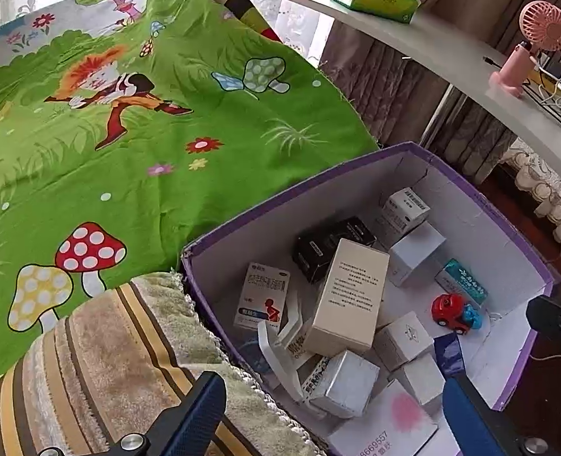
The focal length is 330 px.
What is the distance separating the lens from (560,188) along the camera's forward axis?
1093 millimetres

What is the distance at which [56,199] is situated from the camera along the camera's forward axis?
254 mm

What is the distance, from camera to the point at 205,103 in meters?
0.358

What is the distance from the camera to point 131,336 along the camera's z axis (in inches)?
5.46

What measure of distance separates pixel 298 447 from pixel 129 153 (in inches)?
11.54

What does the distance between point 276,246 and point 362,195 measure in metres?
0.136

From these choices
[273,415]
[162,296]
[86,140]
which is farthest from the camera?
[86,140]

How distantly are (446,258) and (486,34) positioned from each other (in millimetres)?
1102

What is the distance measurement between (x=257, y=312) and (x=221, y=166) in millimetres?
134

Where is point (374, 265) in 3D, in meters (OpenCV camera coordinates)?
(0.083, 0.033, 0.283)

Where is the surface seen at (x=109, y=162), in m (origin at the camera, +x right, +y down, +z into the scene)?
(-0.169, -0.070, 0.288)

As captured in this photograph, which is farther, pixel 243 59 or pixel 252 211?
pixel 243 59

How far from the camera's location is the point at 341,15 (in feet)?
1.510

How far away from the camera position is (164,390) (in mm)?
117

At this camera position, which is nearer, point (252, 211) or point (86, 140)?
point (252, 211)

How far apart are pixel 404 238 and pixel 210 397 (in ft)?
1.041

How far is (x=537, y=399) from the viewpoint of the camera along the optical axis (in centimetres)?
71.6

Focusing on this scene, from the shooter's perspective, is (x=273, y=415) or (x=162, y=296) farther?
(x=162, y=296)

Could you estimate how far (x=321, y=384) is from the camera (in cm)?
24.3

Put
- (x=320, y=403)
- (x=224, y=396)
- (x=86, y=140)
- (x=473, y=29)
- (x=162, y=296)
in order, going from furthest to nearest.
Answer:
(x=473, y=29) → (x=86, y=140) → (x=320, y=403) → (x=162, y=296) → (x=224, y=396)

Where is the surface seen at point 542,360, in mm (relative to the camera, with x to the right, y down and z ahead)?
(912, 432, 805)

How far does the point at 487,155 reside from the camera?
122.8cm

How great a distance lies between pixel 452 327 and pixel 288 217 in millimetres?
233
